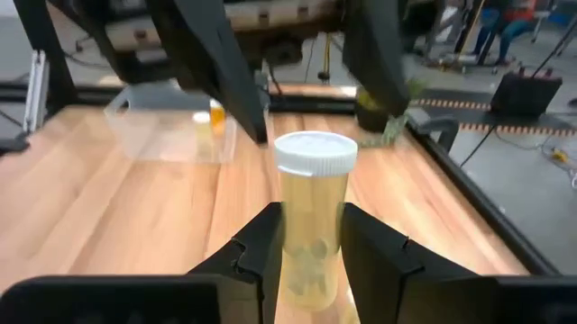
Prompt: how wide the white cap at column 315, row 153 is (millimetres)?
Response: 26 millimetres

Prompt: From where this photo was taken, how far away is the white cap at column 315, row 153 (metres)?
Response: 0.090 metres

